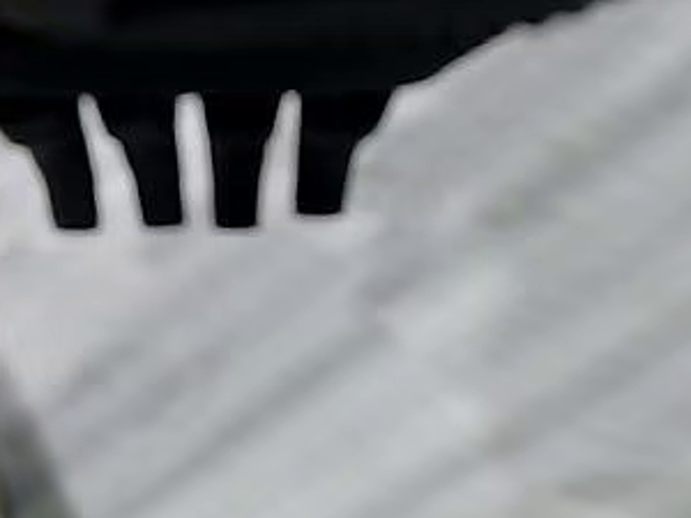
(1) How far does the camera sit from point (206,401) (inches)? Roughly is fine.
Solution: Approximately 27 inches.
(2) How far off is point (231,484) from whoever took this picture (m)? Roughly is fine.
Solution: Estimated at 0.65 meters.
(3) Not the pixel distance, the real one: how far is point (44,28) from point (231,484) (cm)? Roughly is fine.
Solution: Close to 64 centimeters.
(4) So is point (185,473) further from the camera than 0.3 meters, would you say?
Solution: yes
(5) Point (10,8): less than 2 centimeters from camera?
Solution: no
